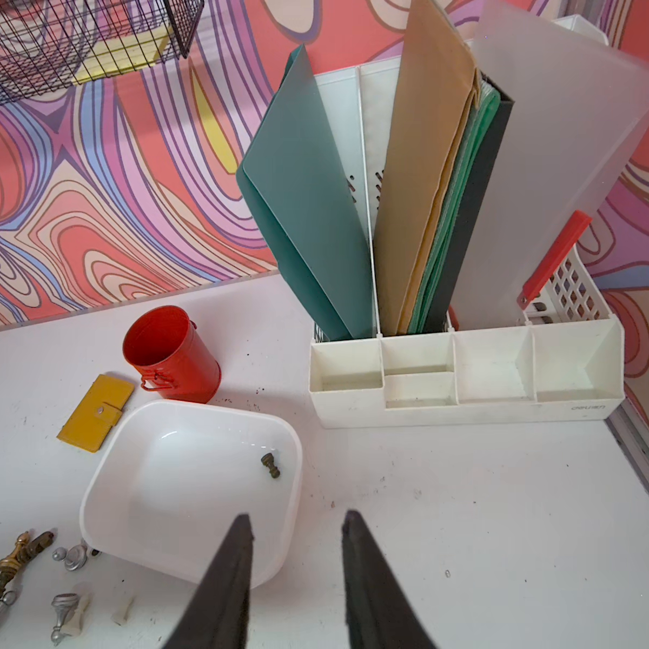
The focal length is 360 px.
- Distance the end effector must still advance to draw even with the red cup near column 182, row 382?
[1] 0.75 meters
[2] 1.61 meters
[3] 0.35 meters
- 3
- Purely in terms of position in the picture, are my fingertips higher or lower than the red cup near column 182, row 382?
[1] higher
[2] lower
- 2
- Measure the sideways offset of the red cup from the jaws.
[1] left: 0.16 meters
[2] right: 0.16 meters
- 1
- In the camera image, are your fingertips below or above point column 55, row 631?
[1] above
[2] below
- 1
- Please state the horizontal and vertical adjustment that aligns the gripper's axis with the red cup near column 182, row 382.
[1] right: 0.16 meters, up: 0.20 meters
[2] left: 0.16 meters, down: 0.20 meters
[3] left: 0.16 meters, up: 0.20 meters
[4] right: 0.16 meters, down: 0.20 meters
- 2
